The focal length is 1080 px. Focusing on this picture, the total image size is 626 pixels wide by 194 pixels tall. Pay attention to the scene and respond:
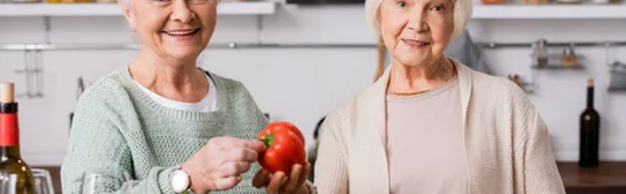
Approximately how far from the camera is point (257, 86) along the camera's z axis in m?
4.36

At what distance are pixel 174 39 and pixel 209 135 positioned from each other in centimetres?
19

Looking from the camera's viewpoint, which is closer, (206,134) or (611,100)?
(206,134)

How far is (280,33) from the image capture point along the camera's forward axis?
431cm

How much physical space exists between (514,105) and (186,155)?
2.19ft

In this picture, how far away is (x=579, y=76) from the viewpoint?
14.2 ft

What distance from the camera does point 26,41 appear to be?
171 inches

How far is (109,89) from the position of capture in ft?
6.11

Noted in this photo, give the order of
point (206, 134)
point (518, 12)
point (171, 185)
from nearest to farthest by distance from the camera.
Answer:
point (171, 185)
point (206, 134)
point (518, 12)

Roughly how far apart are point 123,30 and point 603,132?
198 cm

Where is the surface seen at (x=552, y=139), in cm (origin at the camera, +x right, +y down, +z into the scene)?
(96, 17, 434)

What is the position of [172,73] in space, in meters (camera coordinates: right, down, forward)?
(-0.25, -0.04, 1.94)

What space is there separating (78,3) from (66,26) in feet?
0.83

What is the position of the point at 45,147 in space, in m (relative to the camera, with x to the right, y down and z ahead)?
(-1.09, 0.21, 4.40)

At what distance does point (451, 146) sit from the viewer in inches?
82.8

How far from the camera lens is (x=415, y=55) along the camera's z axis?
2080 millimetres

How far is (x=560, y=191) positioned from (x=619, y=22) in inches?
92.4

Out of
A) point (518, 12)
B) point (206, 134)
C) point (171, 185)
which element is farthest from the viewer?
point (518, 12)

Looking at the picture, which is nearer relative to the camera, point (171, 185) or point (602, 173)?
point (171, 185)

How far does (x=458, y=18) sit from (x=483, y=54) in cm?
223

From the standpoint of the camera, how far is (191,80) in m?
1.99

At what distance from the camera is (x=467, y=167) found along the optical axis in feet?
6.78
